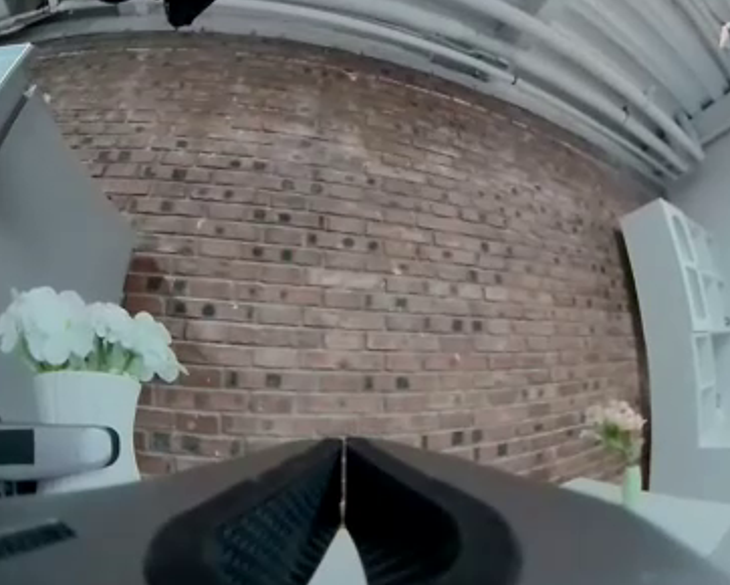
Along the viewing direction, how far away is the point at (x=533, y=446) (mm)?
~942 millimeters
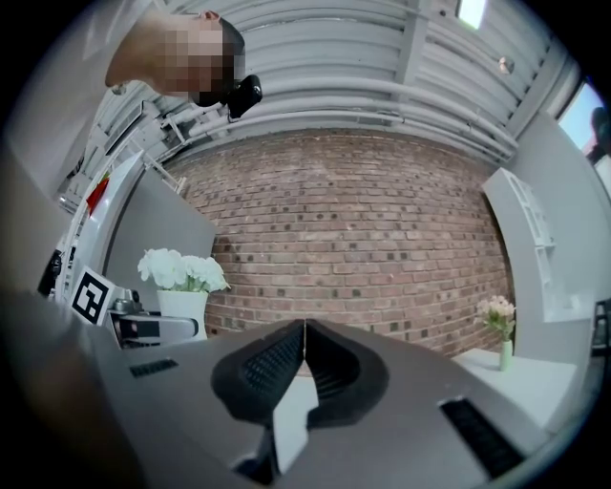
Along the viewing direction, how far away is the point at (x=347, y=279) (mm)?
~675 millimeters
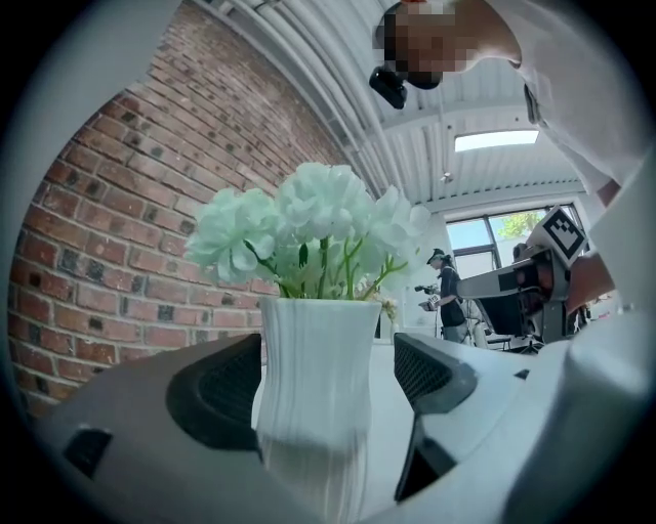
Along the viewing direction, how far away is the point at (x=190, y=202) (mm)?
~341 millimeters
